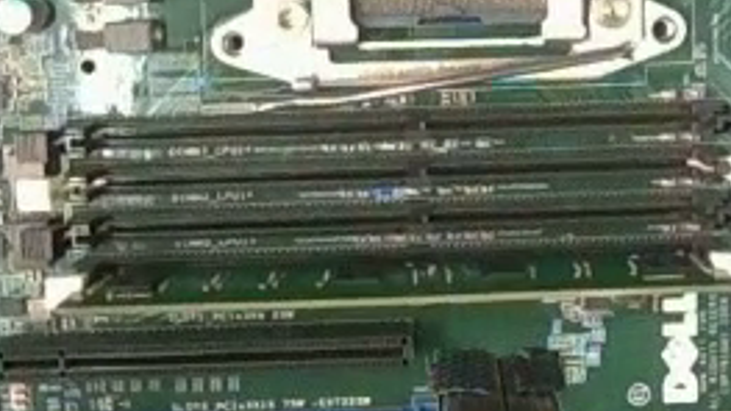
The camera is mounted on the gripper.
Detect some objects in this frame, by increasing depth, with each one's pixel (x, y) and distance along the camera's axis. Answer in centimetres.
black PCIe slot: [118, 209]; 23.9 cm
black PCIe slot: [179, 162]; 24.1 cm
black PCIe slot: [585, 234]; 24.2 cm

